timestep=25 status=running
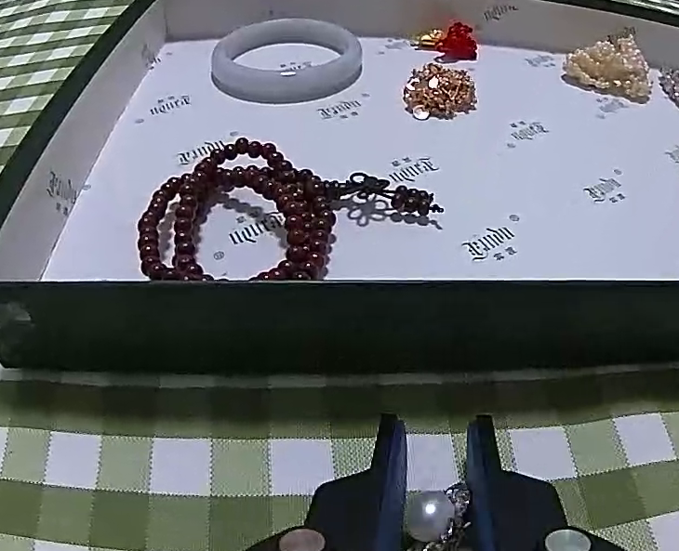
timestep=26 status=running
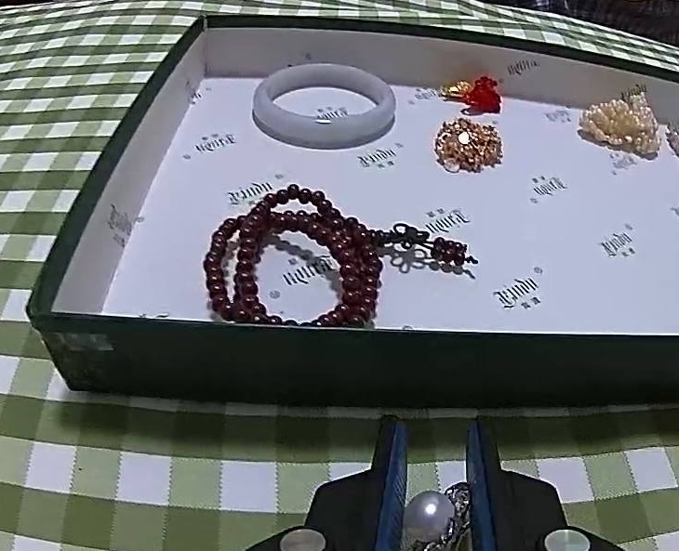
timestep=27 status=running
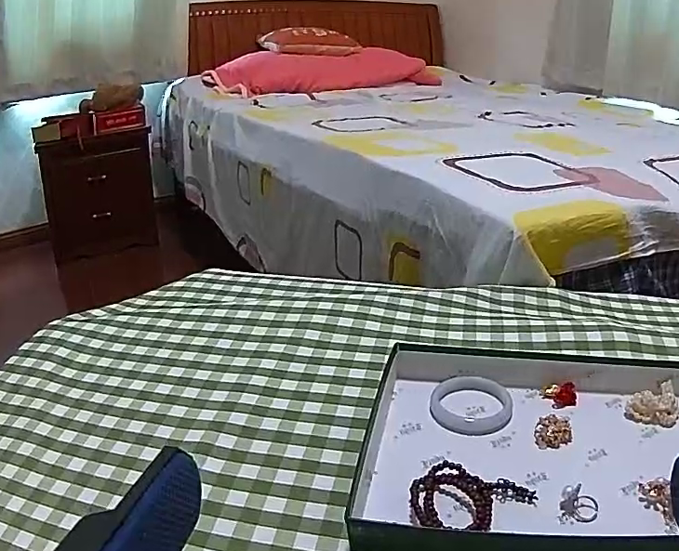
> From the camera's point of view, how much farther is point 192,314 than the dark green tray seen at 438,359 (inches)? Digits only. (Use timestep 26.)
1.6
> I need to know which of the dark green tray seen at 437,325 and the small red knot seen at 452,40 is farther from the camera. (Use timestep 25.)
small red knot
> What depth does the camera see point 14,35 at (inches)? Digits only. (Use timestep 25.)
12.1
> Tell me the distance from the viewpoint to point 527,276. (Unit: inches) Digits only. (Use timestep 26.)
7.9
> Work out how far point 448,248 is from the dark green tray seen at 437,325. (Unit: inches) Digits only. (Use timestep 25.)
2.0
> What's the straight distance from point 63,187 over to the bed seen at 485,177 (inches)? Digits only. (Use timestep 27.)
67.9
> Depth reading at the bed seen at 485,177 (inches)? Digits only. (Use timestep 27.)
35.0
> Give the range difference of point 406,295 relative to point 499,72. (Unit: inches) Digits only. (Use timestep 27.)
-76.8
